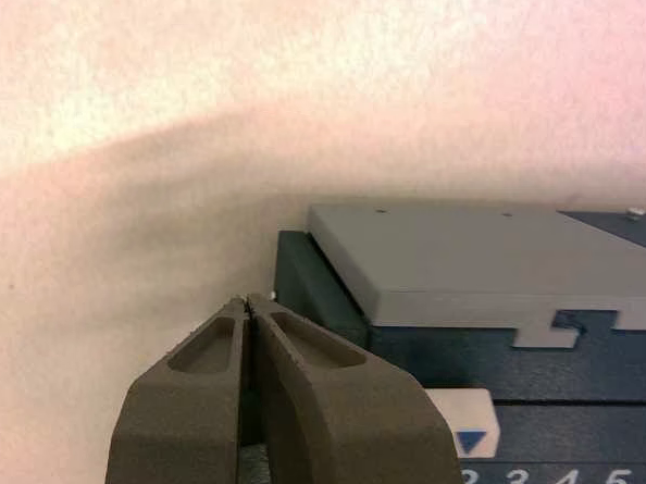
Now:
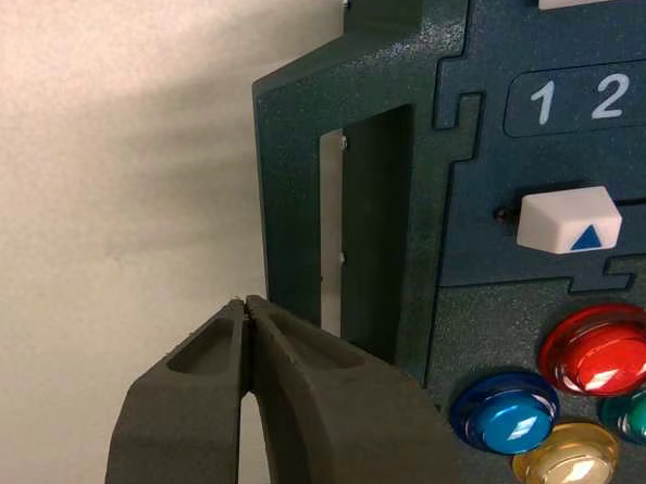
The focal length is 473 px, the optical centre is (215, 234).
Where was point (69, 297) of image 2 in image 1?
out of view
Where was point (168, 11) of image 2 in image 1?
[49, 317]
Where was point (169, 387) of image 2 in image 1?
on the gripper
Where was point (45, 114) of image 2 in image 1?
out of view
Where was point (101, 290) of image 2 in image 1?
out of view
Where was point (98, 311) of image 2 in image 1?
out of view
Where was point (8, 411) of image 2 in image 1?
out of view
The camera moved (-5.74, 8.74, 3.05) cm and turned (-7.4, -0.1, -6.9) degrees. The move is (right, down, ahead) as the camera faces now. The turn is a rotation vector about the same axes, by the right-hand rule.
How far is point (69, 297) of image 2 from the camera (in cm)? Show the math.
In image 1: out of view, so can't triangulate
Depth ≈ 24.5 cm
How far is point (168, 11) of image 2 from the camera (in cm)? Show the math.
In image 1: (49, 317)
Lens distortion: small
Corrected for the turn = (49, 317) rotated by (7.4, 0.1, 6.9) degrees = (47, 235)
Shift in y = 235 - 11 = 224 px
Pixels from centre = 235 - 234 = 1 px
Depth = (focal length × move down - pixels from centre × move ahead) / shift = (473 × 8.74 - 1 × 3.05) / 224 = (4134.02 - 3.05) / 224 = 4130.97 / 224 = 18.4 cm
